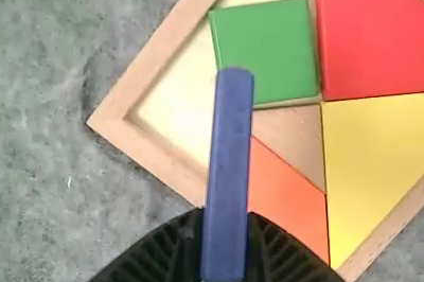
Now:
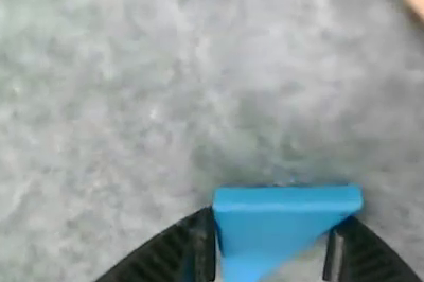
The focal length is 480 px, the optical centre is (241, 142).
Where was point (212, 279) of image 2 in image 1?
on the gripper
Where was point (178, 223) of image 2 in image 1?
on the gripper
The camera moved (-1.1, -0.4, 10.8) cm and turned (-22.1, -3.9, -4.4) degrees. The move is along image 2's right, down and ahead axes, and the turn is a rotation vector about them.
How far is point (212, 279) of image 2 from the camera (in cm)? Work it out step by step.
Same point in image 1: it moves with the camera, so can't triangulate
Depth by eye ~ 11.6 cm
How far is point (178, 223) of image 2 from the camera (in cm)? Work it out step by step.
Same point in image 1: it moves with the camera, so can't triangulate
Depth by eye ~ 11.7 cm
